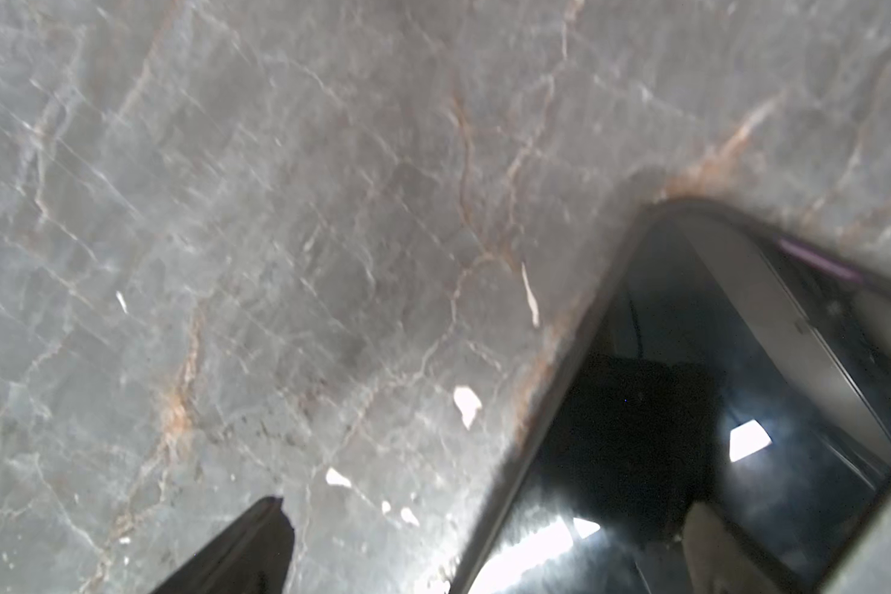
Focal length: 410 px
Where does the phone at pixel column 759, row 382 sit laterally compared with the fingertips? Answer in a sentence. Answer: The lateral move that lines the hand up with the phone at pixel column 759, row 382 is 2.4 inches right.
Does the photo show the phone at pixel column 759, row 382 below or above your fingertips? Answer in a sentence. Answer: The phone at pixel column 759, row 382 appears above the fingertips in the photo.
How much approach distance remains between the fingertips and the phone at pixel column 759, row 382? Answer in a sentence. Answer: The along-axis distance from the fingertips to the phone at pixel column 759, row 382 works out to 0.5 inches.
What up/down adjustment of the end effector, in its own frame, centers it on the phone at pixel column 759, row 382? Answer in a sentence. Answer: To line the gripper up with the phone at pixel column 759, row 382 in its own frame, it must move 1.1 inches up.
